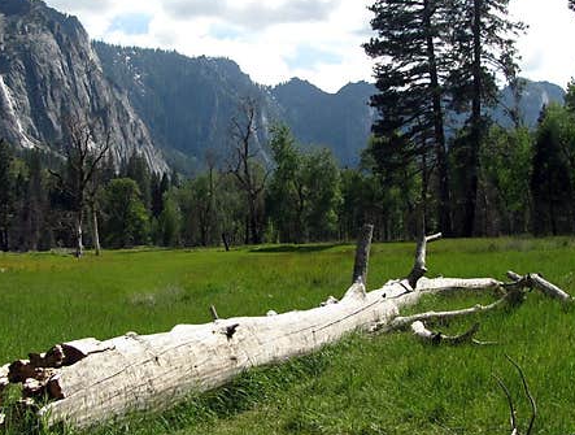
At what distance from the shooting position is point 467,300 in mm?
11752

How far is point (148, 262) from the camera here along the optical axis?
1337 inches

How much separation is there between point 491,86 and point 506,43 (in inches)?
101

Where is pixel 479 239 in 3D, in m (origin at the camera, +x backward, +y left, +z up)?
(-27.97, -8.20, -1.01)

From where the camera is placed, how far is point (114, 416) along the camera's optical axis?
19.1 feet

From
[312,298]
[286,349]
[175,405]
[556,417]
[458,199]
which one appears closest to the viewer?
[556,417]

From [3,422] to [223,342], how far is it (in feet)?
8.25

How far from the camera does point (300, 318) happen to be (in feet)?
27.4

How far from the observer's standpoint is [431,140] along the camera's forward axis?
137 ft

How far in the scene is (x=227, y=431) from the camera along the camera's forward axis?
5.97 metres

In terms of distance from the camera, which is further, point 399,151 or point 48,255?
point 48,255

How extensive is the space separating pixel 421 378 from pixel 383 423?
3.53 ft

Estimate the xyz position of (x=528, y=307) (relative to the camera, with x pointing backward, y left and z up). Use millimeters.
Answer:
(-9815, -3643, -1373)

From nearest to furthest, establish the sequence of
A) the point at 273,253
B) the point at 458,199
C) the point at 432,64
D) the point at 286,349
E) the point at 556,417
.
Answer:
1. the point at 556,417
2. the point at 286,349
3. the point at 273,253
4. the point at 432,64
5. the point at 458,199

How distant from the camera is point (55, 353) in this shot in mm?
6026

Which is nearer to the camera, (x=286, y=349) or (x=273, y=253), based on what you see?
(x=286, y=349)

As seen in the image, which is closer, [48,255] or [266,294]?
[266,294]

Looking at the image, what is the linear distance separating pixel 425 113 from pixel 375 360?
34451 millimetres

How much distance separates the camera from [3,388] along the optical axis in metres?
5.77

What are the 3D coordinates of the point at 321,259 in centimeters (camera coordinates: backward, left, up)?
(-2526, -130, -167)

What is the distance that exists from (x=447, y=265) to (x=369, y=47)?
85.0 feet

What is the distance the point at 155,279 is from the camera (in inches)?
909

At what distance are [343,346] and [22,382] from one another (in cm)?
414
